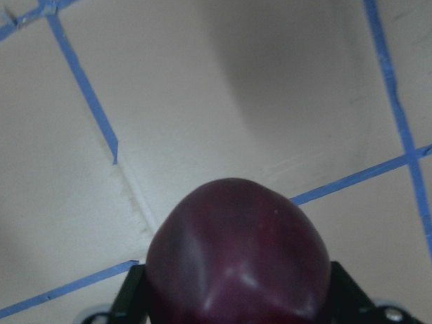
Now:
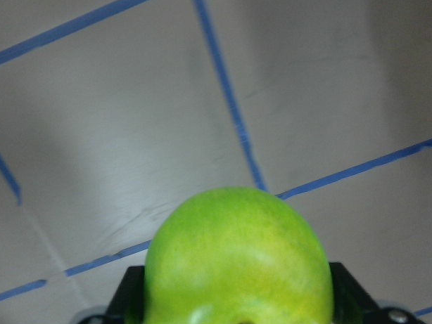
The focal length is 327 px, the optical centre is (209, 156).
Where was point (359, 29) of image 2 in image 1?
out of view
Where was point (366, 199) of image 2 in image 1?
out of view
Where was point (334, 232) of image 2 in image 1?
out of view
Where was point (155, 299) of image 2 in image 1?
moved
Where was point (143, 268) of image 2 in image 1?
on the gripper
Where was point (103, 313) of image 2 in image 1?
on the gripper
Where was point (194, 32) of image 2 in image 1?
out of view
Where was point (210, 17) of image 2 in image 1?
out of view
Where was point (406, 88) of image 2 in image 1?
out of view
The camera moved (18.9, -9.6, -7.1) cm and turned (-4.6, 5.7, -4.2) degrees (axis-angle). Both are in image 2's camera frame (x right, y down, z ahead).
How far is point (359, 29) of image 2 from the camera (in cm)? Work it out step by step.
In image 1: out of view, so can't triangulate
Depth ~ 31.7 cm
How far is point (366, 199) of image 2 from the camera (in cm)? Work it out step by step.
In image 1: out of view, so can't triangulate
Depth ~ 38.6 cm
